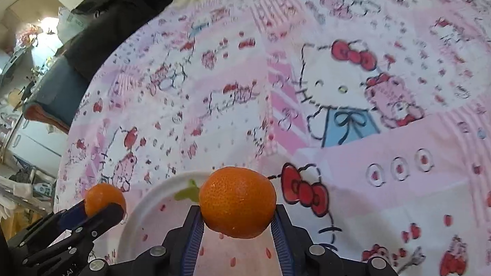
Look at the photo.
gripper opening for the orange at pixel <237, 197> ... 40 millimeters.
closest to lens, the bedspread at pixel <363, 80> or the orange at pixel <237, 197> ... The orange.
